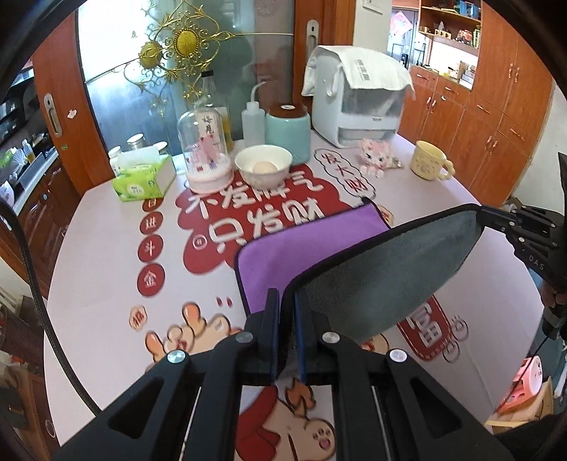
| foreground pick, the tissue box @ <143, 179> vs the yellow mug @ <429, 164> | tissue box |
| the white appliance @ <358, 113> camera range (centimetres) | 48.0 |
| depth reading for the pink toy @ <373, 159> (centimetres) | 46.0 |
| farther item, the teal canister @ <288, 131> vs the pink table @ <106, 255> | teal canister |
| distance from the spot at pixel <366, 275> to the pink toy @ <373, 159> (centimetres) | 41.2 |
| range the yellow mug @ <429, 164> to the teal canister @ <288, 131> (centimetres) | 38.1 |
